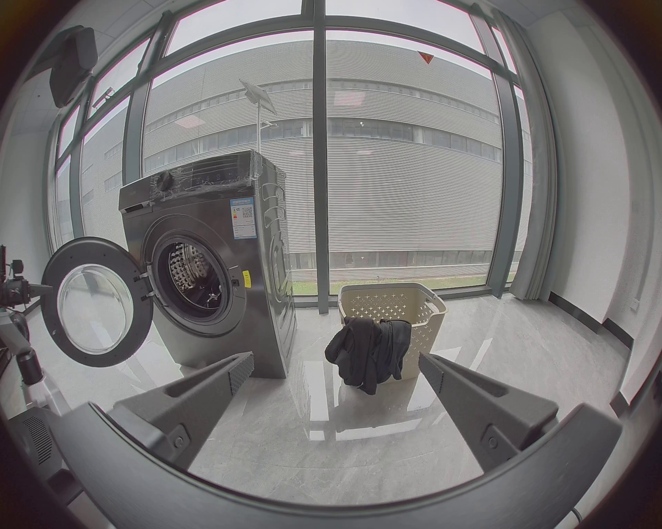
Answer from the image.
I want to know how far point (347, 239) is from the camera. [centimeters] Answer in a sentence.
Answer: The photo places point (347, 239) at a depth of 115.7 centimeters.
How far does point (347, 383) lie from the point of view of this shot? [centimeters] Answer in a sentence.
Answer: Point (347, 383) has a depth from the camera of 51.4 centimeters.
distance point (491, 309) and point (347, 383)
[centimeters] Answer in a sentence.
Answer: Point (491, 309) and point (347, 383) are 128.6 centimeters apart.
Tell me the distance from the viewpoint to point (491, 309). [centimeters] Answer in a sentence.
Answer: The z-distance from the camera to point (491, 309) is 105.9 centimeters.
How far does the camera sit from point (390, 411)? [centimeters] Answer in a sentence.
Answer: The distance between the camera and point (390, 411) comes out to 52.4 centimeters.
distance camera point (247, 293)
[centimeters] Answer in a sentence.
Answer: Looking through the camera, point (247, 293) is about 51.9 centimeters away.
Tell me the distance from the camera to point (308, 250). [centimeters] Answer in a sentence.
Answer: From the viewpoint of this photo, point (308, 250) is 114.8 centimeters away.
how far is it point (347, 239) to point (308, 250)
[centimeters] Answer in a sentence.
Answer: Point (347, 239) and point (308, 250) sit about 26.1 centimeters from each other.
